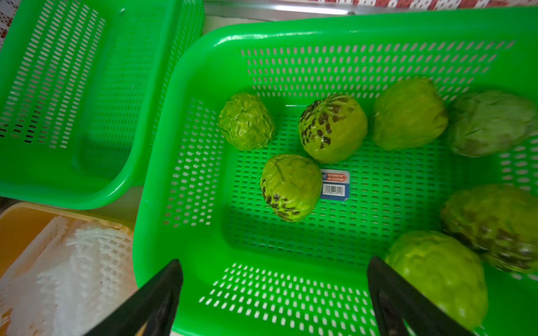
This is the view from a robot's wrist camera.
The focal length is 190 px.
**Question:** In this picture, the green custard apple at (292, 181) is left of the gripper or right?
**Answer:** Right.

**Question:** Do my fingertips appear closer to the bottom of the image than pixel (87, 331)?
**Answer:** No.

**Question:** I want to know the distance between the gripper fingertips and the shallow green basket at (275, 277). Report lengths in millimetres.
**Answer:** 128 millimetres.

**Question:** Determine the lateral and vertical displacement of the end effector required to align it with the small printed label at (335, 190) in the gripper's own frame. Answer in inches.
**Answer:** 3.1 inches right / 1.7 inches down.

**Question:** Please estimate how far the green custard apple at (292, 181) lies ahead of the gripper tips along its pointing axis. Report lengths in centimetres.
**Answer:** 9.3 centimetres.

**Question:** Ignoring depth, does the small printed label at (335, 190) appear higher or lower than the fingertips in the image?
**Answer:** Higher.

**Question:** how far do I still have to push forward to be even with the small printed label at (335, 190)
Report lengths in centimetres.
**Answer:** 13.3 centimetres.

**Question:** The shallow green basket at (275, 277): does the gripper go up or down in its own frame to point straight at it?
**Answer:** Down.

